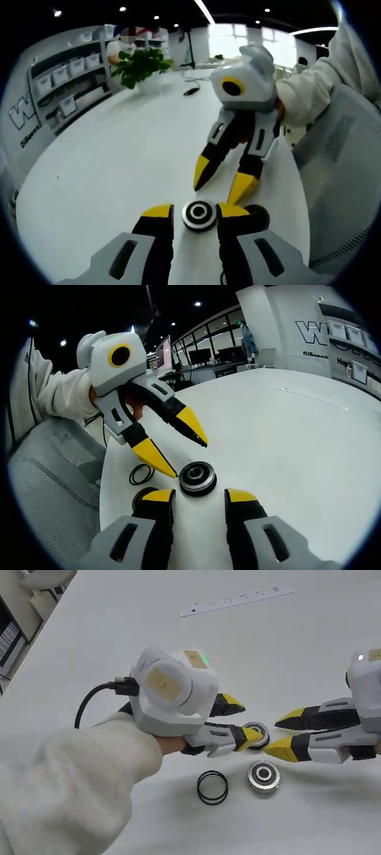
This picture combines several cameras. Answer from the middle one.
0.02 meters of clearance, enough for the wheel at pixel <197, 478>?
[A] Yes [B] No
[B]
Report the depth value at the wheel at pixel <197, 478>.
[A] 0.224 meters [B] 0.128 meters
[B]
